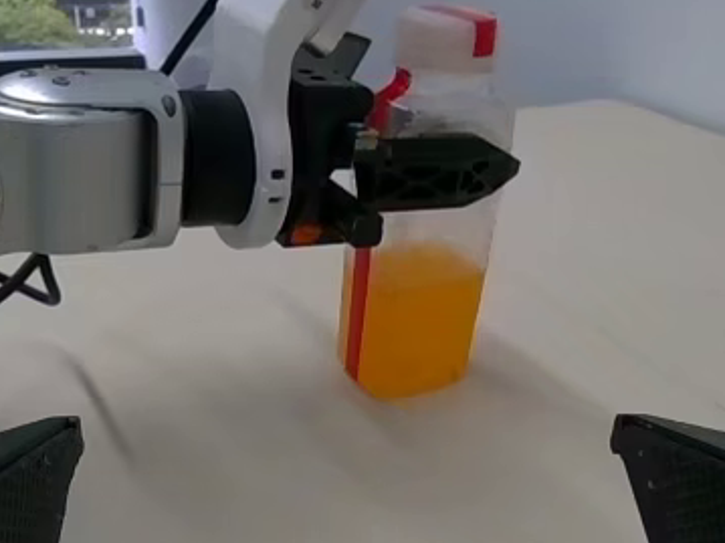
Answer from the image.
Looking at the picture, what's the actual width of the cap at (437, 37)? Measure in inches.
Edge to edge, the cap at (437, 37) spans 0.9 in.

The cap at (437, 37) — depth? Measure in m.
The range from the camera to the cap at (437, 37) is 0.287 m.

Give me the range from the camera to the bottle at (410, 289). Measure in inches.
From the lens, the bottle at (410, 289) is about 13.5 in away.

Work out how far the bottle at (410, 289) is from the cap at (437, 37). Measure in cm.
The 3D distance between the bottle at (410, 289) and the cap at (437, 37) comes to 10.2 cm.

